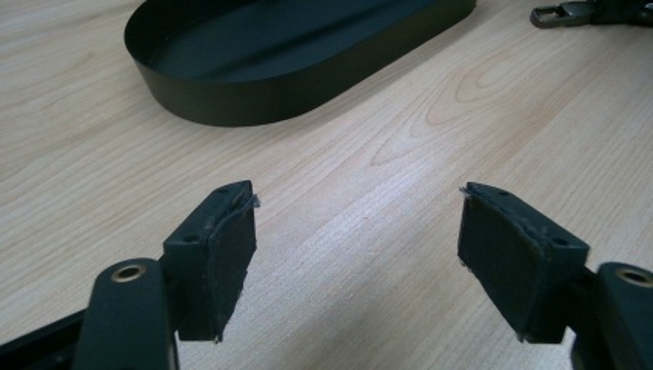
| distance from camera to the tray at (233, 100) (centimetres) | 18 |
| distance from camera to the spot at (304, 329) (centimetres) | 12 |
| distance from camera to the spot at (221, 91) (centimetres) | 18 |
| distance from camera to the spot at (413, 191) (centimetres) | 16 |
